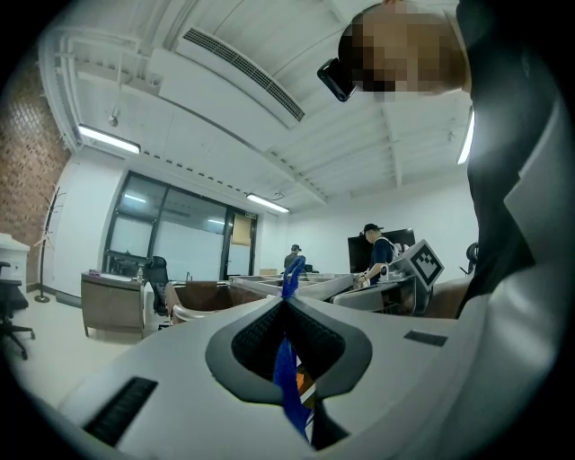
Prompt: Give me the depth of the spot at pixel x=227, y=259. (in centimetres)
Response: 323.9 cm

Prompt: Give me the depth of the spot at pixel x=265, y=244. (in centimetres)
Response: 384.2 cm

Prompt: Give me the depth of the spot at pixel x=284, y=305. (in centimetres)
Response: 10.1 cm

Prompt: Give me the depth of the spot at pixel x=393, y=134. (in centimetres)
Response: 139.1 cm

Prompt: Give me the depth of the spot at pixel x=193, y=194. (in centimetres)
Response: 278.4 cm

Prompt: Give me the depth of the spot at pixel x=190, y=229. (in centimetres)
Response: 266.4 cm

